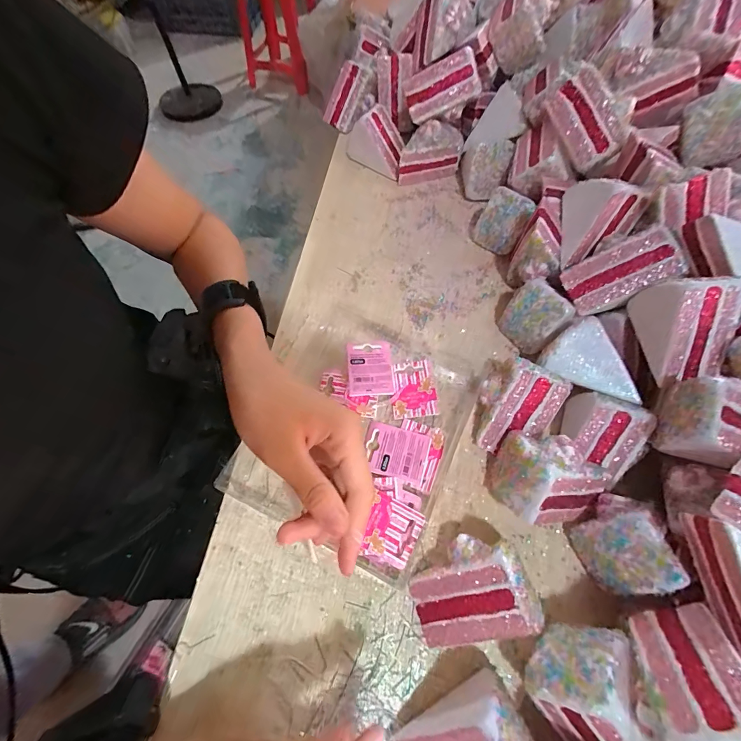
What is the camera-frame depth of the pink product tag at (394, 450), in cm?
32.4
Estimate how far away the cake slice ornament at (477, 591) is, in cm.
26.2
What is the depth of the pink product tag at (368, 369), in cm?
36.4
